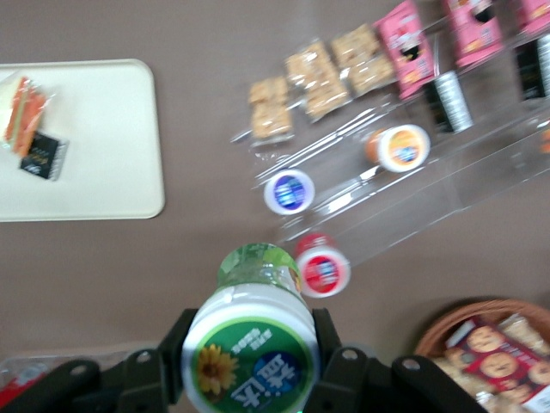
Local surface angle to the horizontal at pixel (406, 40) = 4°
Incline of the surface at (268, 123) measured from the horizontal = 20°
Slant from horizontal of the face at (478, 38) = 2°
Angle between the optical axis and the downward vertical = 11°
